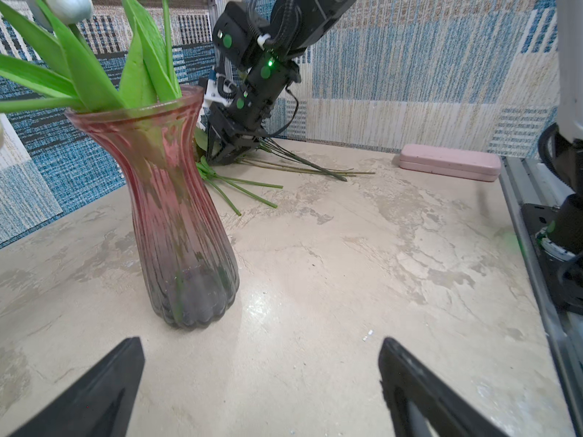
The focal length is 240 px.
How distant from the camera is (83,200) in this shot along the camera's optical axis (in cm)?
49.3

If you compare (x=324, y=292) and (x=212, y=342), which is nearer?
(x=212, y=342)

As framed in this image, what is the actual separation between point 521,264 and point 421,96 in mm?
407

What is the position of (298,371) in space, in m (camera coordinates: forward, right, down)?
(0.237, 0.004, 0.134)

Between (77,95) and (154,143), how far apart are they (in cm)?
5.0

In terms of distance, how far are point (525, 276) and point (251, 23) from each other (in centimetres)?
46.2

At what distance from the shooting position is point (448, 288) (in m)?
0.32

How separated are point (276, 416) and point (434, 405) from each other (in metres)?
0.18

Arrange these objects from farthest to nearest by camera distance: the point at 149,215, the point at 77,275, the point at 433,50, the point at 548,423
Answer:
the point at 433,50, the point at 77,275, the point at 548,423, the point at 149,215

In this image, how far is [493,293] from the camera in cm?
31.4

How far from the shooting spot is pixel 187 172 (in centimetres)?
19.7

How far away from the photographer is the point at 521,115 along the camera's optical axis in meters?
0.56

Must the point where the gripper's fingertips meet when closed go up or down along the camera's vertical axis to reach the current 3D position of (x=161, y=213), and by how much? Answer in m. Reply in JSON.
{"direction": "up", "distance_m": 0.052}

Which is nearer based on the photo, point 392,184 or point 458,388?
point 458,388

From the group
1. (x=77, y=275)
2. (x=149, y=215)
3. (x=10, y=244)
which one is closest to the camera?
(x=149, y=215)

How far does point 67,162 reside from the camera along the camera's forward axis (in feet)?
1.48

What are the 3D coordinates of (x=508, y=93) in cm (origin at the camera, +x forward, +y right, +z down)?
(54.7, 42.5, -23.3)

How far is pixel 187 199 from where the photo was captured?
20.2cm

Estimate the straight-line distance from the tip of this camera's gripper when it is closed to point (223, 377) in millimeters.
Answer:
170

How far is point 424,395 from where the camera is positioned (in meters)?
0.08

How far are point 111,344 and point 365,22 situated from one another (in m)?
0.73

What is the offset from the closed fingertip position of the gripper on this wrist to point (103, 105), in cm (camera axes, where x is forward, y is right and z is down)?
(3.5, -9.8, -11.1)

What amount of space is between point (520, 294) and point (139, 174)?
0.41 metres

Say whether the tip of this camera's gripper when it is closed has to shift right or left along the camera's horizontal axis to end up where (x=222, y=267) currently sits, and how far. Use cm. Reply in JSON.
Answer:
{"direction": "left", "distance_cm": 6.0}

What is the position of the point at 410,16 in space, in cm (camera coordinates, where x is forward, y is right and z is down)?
(53.8, 24.3, -39.4)

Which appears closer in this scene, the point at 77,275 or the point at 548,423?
the point at 548,423

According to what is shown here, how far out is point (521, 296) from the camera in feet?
1.03
